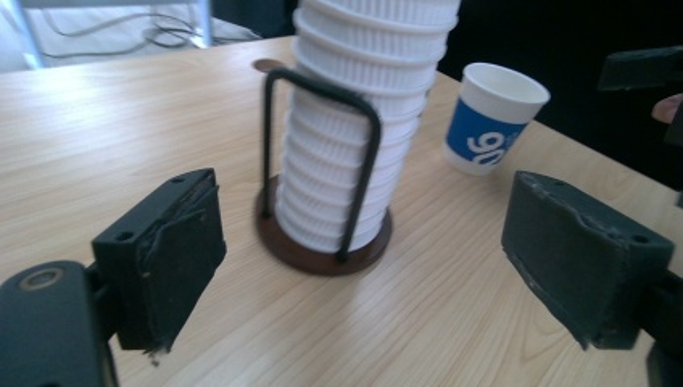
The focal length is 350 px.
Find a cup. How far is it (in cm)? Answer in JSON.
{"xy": [501, 100], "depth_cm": 29.8}
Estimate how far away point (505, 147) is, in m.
0.336
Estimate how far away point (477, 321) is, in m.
0.232
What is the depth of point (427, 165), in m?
0.362
